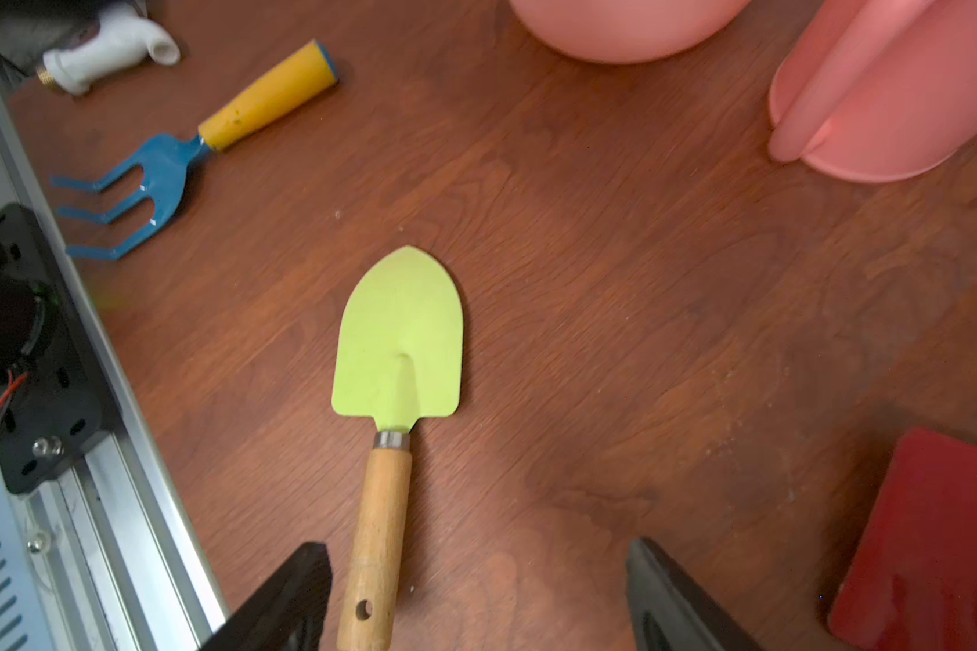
If the pink watering can at (898, 76) slid into the lime-green trowel at (399, 364), which way would the lime-green trowel at (399, 364) get knocked from the camera's view, right or left? -> Left.
If the pink watering can at (898, 76) were nudged slightly rightward in the image, would it get farther sideways from the lime-green trowel at (399, 364)? -> Yes.
